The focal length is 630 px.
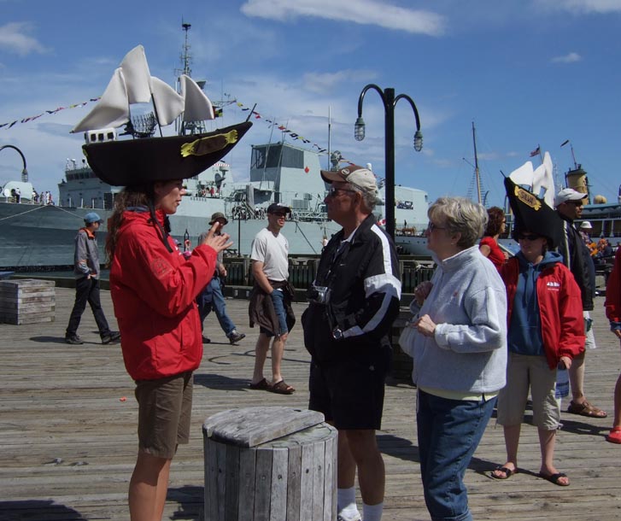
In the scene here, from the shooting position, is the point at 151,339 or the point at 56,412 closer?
the point at 151,339

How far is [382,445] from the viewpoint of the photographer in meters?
4.81

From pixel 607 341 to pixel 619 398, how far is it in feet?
20.2

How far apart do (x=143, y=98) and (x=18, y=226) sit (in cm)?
4033

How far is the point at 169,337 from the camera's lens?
9.02 ft

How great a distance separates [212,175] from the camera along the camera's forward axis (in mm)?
47125

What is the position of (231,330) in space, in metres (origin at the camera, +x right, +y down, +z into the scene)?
(-1.19, 1.07, 9.47)

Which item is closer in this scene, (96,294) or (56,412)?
(56,412)

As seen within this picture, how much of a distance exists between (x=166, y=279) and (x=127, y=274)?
0.67ft

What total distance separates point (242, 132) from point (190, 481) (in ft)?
7.58

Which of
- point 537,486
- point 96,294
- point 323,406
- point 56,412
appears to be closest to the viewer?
point 323,406

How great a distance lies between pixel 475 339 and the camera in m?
2.57

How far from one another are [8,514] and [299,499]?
2011 millimetres

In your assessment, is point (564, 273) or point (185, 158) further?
point (564, 273)

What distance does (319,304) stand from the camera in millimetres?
3238

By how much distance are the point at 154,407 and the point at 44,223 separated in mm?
40891

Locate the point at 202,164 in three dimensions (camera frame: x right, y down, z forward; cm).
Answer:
(-51, -45, 292)

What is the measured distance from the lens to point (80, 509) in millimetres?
3562

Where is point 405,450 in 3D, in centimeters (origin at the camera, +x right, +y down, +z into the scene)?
(71, 143, 470)

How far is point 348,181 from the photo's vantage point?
3254 mm

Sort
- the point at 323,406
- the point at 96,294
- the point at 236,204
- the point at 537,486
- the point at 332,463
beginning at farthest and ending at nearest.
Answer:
the point at 236,204
the point at 96,294
the point at 537,486
the point at 323,406
the point at 332,463

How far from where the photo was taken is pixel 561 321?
4137 millimetres

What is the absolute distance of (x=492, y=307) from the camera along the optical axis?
2615mm
